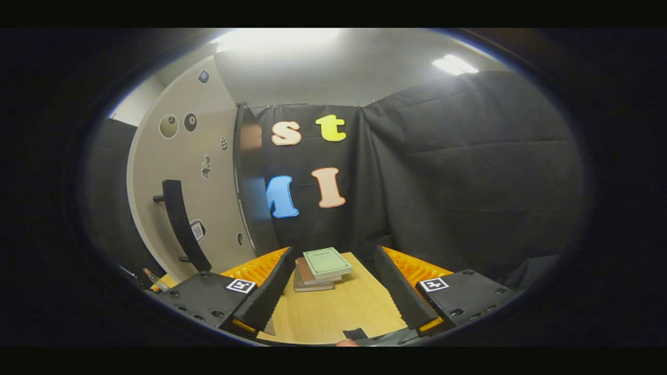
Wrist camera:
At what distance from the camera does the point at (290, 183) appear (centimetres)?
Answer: 98.8 cm.
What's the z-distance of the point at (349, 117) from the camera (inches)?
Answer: 42.8 in.
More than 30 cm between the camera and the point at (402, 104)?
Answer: Yes.
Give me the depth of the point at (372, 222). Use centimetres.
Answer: 109.9 cm.
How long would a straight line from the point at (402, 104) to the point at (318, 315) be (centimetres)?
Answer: 119.0 cm.
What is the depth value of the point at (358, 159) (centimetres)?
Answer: 109.0 cm.
